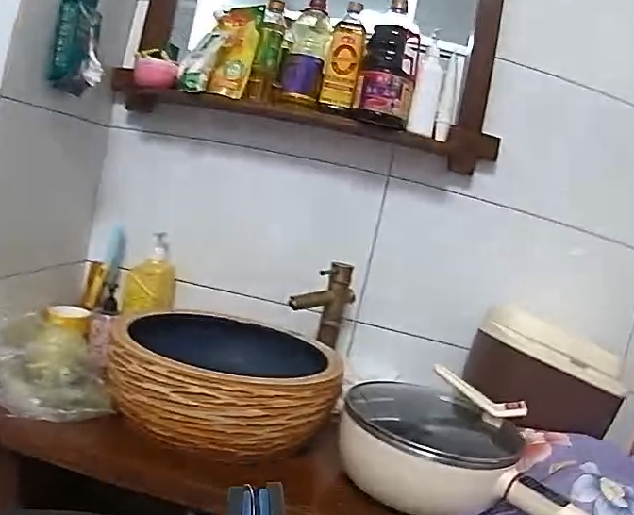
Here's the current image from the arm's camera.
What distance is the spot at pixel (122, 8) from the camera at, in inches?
42.8 inches

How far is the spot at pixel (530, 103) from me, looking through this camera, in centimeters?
110.2 centimeters

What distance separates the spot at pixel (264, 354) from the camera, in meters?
1.055 meters

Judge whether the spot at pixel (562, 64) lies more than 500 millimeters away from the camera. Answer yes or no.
Yes

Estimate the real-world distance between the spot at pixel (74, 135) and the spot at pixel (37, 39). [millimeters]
242 millimeters

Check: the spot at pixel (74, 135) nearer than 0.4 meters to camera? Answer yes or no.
No

